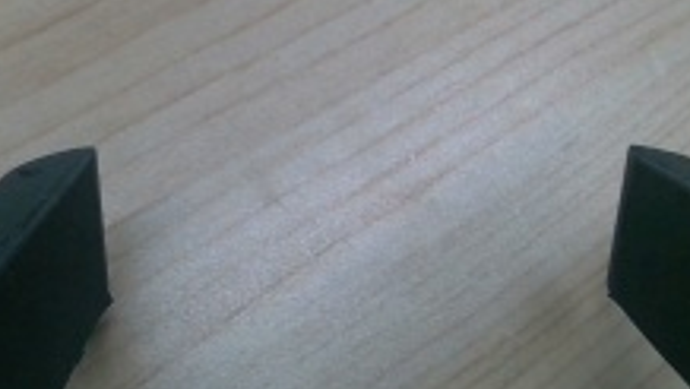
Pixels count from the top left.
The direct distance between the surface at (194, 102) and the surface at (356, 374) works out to 5.6 centimeters.
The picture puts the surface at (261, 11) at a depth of 13.4 centimeters.
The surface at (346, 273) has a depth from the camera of 11.9 centimeters.
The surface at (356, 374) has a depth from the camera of 11.3 centimeters.
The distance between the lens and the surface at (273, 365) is 11.2 centimeters.
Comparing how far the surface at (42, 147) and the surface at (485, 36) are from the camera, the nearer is the surface at (42, 147).
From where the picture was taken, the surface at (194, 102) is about 12.5 centimeters away.
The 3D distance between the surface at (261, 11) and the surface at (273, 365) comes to 6.8 centimeters.
